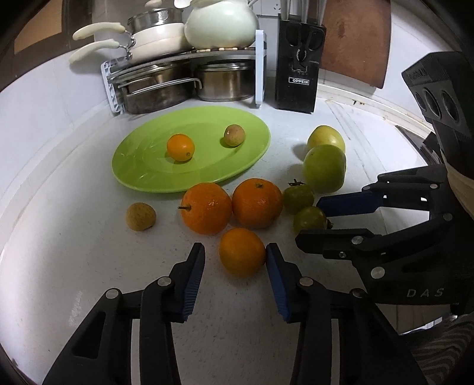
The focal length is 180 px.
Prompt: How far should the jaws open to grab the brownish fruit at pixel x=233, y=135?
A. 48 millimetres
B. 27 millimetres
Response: B. 27 millimetres

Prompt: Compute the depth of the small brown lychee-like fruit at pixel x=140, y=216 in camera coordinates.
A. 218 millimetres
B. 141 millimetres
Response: B. 141 millimetres

